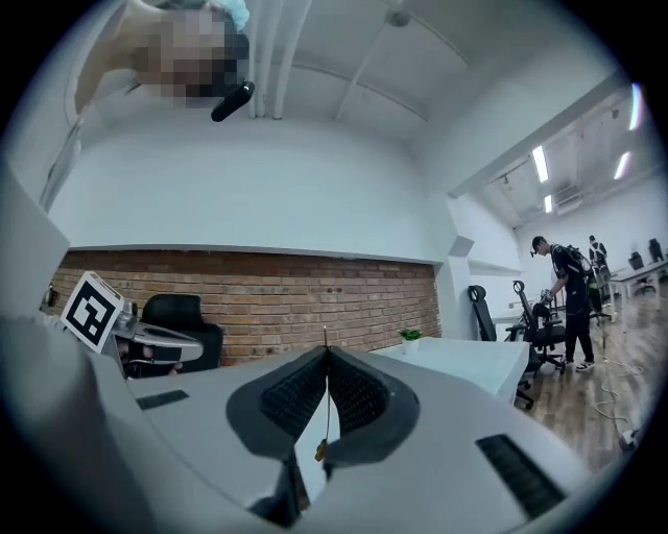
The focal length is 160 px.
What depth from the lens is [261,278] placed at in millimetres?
891

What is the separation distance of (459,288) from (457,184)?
3.336 feet

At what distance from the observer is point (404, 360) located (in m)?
0.76

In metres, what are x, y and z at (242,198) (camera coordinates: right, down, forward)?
(-0.552, -0.424, 0.840)

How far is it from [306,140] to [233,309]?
143.0cm

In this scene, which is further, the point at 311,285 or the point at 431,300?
the point at 431,300

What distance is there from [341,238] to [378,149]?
1.28 meters

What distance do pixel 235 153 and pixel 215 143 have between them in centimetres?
24.3

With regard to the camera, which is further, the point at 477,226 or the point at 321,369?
the point at 477,226

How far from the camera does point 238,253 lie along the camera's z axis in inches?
34.52

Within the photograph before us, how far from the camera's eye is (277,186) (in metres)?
0.94

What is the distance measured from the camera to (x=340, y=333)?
970 mm

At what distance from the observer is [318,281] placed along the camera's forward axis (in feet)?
3.31

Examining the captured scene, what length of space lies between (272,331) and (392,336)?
0.85m

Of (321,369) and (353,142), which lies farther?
(353,142)

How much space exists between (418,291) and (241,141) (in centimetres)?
193.1

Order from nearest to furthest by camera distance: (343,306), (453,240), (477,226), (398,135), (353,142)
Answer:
(343,306) → (453,240) → (353,142) → (398,135) → (477,226)

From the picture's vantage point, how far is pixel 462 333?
1.13 metres

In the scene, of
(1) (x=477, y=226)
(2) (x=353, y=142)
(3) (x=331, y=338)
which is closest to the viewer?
(3) (x=331, y=338)

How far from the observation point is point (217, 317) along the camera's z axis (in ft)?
2.46

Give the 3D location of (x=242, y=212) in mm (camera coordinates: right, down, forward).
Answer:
(-530, -327, 821)

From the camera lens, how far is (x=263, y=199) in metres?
0.88

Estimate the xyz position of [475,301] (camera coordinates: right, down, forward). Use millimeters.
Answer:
(1324, 316, 1158)
